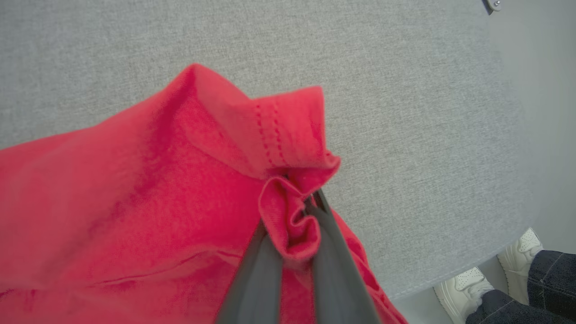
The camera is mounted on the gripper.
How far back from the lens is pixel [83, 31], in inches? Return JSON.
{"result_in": 6.1}

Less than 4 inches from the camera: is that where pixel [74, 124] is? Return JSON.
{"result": false}

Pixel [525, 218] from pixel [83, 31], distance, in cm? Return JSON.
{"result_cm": 39.8}

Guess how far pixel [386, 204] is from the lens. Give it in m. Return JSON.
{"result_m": 0.173}

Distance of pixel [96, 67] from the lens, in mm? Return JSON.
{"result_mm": 152}

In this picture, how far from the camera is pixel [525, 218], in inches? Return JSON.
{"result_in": 7.5}

